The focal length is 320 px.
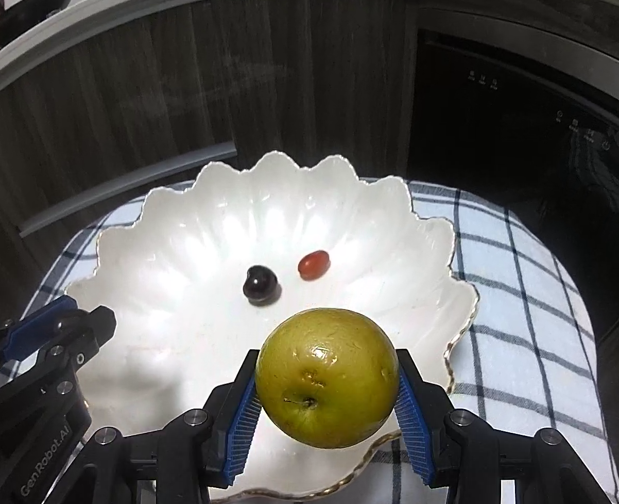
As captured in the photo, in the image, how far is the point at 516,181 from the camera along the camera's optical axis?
441 mm

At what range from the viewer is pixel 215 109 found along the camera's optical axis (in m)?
0.571

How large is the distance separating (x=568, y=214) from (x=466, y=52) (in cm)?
32.7

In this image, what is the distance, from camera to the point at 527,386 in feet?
0.568

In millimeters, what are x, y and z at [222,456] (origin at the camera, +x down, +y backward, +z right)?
(47, -61, -21)

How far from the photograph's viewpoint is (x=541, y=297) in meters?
0.225

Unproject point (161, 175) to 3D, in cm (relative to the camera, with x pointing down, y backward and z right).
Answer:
(-16.5, -60.9, -31.3)

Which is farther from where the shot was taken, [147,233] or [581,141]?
[581,141]

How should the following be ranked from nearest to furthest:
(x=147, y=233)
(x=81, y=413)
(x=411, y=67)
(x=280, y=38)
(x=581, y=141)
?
(x=81, y=413)
(x=147, y=233)
(x=581, y=141)
(x=280, y=38)
(x=411, y=67)

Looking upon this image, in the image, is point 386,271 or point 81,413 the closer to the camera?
point 81,413

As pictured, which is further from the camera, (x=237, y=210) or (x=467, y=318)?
(x=237, y=210)

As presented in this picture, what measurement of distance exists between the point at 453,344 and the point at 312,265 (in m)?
0.136

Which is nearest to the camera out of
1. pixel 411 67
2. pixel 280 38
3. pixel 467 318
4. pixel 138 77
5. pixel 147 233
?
pixel 467 318

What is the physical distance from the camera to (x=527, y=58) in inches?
12.46

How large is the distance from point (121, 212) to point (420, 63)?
62.4 cm

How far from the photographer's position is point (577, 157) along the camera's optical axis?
30.3 cm

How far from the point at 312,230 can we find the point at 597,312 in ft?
1.429

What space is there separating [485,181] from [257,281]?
1.585 ft

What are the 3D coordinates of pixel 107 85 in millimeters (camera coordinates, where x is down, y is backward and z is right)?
(-320, -451, -385)

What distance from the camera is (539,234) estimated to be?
42.0cm

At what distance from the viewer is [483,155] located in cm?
49.8

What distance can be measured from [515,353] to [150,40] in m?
0.687

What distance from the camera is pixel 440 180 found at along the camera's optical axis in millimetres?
652
